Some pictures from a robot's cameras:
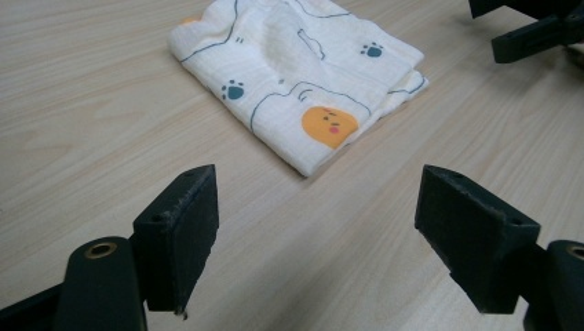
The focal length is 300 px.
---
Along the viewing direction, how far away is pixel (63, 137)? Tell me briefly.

Maybe 16.0 centimeters.

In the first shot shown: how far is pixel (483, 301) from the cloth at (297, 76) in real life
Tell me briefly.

15.8 centimeters or so.

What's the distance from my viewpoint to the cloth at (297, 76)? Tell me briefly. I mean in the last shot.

Approximately 19.3 centimeters.

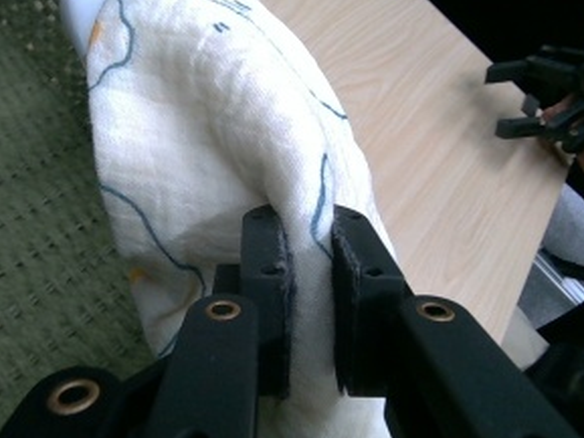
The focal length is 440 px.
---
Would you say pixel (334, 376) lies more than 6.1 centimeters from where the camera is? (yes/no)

Yes

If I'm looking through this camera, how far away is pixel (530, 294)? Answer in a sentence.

It's 139.9 centimeters away.

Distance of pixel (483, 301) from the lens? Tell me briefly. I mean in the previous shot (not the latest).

7.0 centimeters, roughly.

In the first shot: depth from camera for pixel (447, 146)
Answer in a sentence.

It's 19.5 centimeters away.

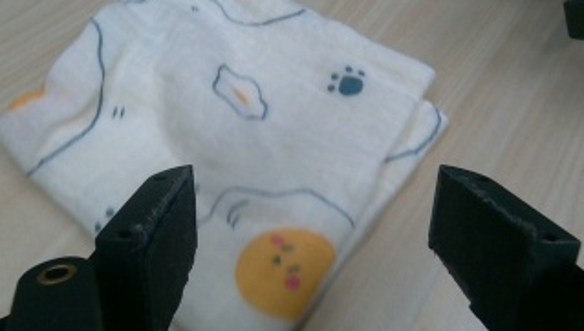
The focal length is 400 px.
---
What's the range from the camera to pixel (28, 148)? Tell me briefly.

Looks like 15.4 centimeters.

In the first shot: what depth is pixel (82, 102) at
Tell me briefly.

17.6 centimeters or so.

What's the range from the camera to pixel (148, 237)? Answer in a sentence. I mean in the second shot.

Pixel (148, 237) sits about 11.1 centimeters away.

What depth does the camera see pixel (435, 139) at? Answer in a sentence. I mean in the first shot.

The camera is 19.7 centimeters from pixel (435, 139).

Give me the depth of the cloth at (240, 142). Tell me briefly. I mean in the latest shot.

Estimated at 16.1 centimeters.

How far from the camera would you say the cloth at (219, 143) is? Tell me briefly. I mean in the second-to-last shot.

Estimated at 10.0 centimeters.

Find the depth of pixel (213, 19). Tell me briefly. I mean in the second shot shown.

9.7 centimeters.

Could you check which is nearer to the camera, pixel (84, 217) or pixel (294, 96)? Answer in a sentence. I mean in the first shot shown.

Pixel (84, 217) sits closer.

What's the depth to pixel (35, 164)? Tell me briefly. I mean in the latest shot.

15.3 centimeters from the camera.

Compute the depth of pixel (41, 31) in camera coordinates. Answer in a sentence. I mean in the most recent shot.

The depth is 20.4 centimeters.

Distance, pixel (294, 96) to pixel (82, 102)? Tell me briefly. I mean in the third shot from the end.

Around 12.7 centimeters.

